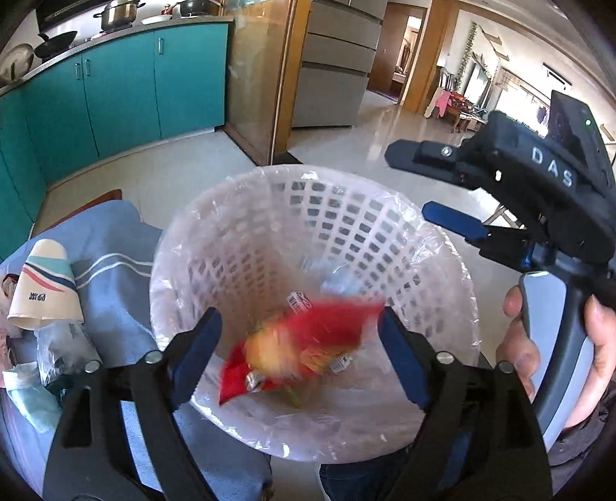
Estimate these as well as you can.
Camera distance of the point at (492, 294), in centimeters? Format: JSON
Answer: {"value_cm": 89.9}
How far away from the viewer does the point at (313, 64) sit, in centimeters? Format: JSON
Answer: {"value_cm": 116.1}
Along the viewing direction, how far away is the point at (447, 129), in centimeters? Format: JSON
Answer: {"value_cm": 293.7}
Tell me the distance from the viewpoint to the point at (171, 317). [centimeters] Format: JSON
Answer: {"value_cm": 12.6}
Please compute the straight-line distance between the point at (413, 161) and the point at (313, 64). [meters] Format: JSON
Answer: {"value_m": 1.537}
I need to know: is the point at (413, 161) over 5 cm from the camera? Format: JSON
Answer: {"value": true}
